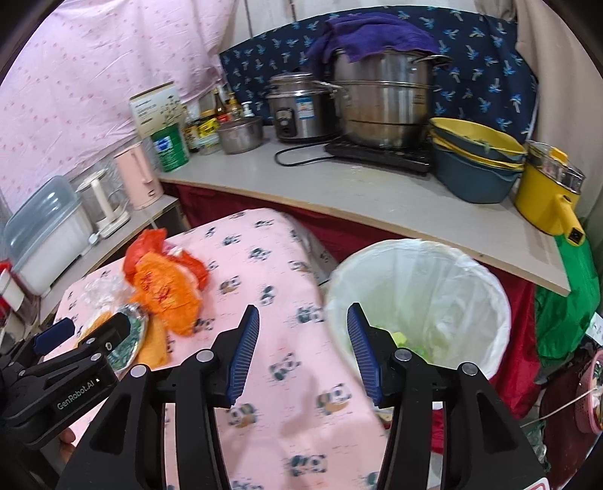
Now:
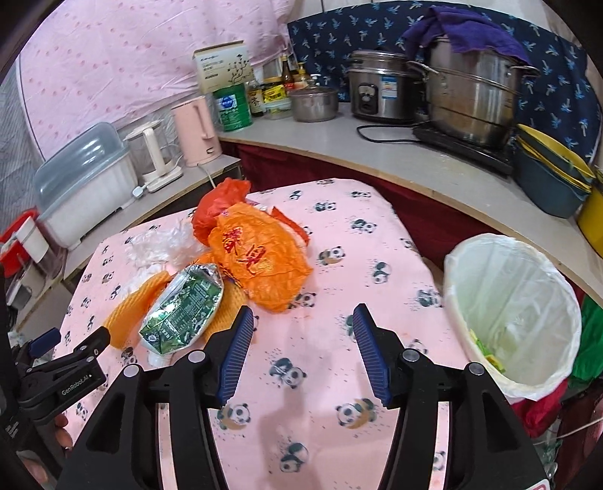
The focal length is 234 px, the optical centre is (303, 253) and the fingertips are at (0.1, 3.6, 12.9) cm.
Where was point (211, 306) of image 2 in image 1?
[137, 335]
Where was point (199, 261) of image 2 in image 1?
[132, 301]
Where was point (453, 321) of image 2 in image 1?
[330, 333]
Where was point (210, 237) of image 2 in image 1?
[135, 281]
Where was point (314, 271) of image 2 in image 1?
[212, 301]
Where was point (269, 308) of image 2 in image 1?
[178, 333]
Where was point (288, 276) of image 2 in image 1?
[187, 307]
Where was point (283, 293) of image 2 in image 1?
[185, 321]
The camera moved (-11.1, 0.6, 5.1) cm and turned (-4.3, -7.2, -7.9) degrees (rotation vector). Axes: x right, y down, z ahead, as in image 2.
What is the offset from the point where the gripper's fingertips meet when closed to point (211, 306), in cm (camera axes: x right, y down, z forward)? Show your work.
Match in image 1: (137, 335)
Lens distortion: too large to triangulate
Depth ~ 23.7 cm
Right of the camera ~ -10.0 cm
Down from the camera ~ 5.7 cm
Offset = (right, down, depth) - fingertips = (-10.0, 5.7, 23.7) - (0.1, 3.6, 12.9) = (-10.1, 2.1, 10.8) cm
Is that point where the fingertips would close? no
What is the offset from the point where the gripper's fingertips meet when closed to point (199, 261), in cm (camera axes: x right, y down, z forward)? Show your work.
Match in image 1: (132, 301)
Lens distortion: too large to triangulate
Depth ~ 28.9 cm
Right of the camera ~ -13.7 cm
Down from the camera ~ 1.1 cm
Offset = (right, down, depth) - fingertips = (-13.7, 1.1, 28.9) - (0.1, 3.6, 12.9) = (-13.8, -2.5, 16.0) cm
Is that point where the fingertips would close? no
